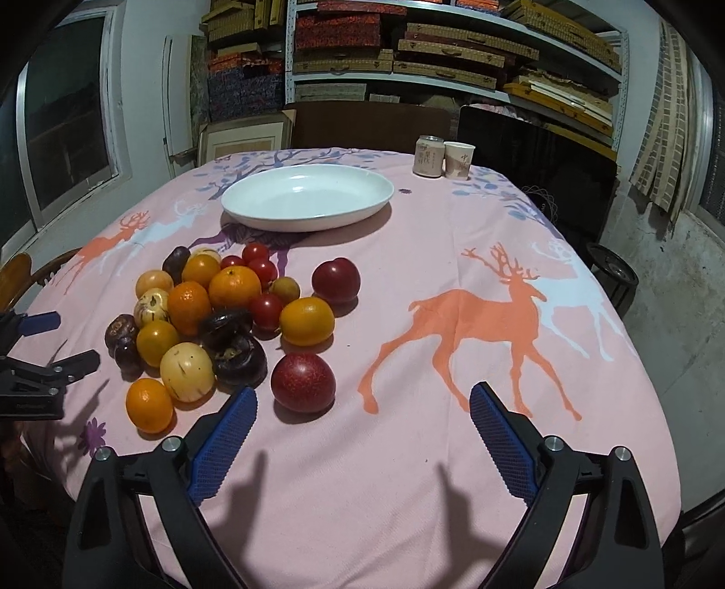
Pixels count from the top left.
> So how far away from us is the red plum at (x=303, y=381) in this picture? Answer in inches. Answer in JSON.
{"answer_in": 5.9}
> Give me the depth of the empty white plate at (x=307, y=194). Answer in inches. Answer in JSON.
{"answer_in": 17.0}
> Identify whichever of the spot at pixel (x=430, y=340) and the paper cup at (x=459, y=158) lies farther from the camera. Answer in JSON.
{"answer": "paper cup at (x=459, y=158)"}
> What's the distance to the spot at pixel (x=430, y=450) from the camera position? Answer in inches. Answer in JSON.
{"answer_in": 5.9}
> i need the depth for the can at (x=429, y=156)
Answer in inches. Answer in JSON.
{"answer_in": 20.7}
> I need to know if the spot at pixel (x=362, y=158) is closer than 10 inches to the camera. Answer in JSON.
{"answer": false}
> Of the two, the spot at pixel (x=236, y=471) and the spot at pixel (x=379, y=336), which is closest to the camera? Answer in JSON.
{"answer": "spot at pixel (x=236, y=471)"}
